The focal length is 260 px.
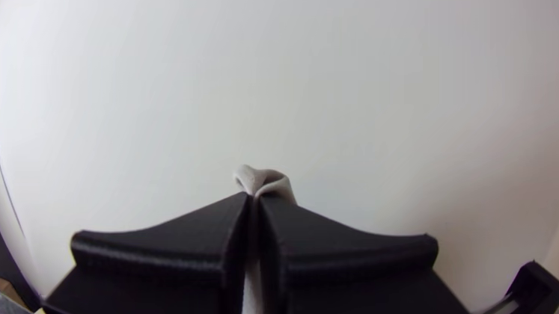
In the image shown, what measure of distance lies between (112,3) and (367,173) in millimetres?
526

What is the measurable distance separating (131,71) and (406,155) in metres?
0.46

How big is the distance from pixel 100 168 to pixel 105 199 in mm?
75

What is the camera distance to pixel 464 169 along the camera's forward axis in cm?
34.2

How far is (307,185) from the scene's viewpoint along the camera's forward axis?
384 millimetres

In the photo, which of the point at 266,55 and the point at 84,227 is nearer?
the point at 266,55

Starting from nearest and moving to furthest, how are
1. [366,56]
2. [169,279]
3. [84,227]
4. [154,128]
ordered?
[169,279]
[366,56]
[154,128]
[84,227]

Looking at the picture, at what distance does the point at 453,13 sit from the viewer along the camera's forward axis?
0.27m

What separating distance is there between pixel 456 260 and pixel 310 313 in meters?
0.53

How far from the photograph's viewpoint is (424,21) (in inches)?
11.21

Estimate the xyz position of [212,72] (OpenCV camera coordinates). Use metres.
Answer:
(-0.097, -0.122, 0.351)

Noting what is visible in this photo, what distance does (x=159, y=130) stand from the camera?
1.284 feet

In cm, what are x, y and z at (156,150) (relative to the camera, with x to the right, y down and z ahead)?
(-20.8, -0.8, 40.3)

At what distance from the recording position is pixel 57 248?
0.58 m

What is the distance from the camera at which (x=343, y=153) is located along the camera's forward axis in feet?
1.19

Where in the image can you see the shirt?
[265, 179]

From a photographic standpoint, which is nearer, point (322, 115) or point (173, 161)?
point (322, 115)

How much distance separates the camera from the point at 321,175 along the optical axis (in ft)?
1.23
